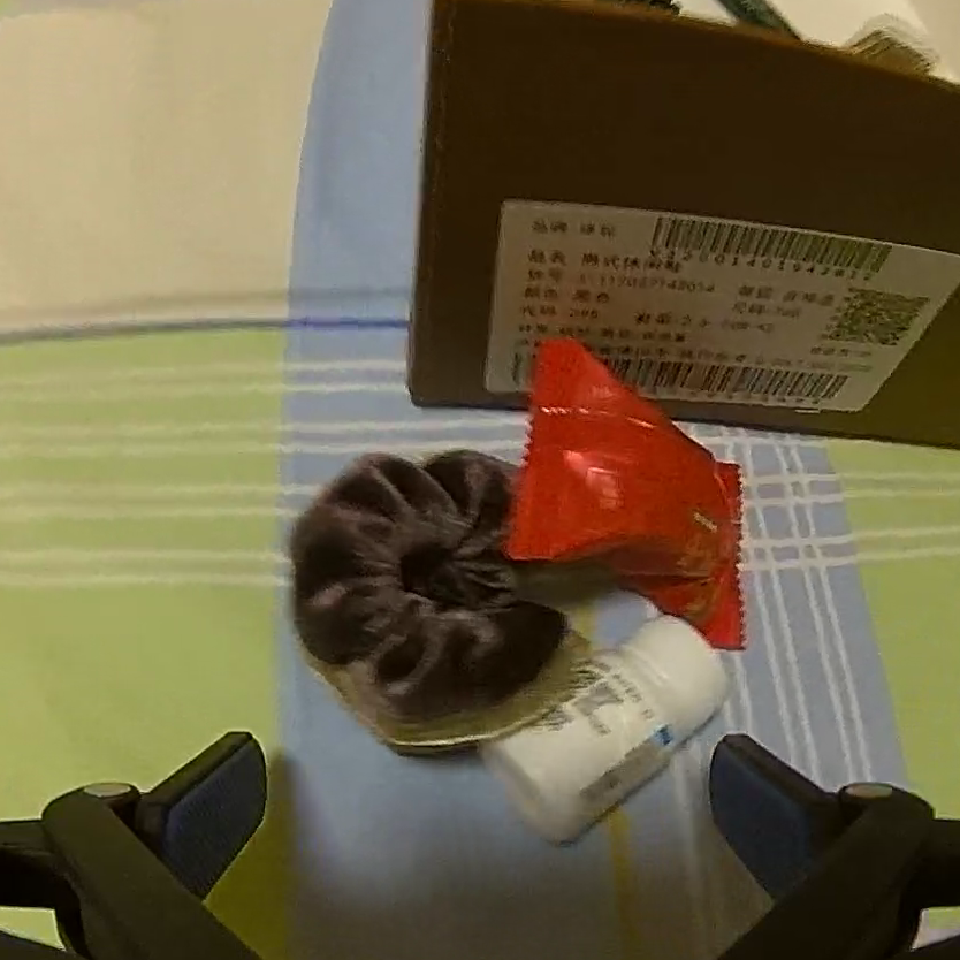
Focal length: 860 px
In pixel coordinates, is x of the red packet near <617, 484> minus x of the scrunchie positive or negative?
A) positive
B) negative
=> A
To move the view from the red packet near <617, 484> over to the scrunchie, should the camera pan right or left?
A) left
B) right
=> A
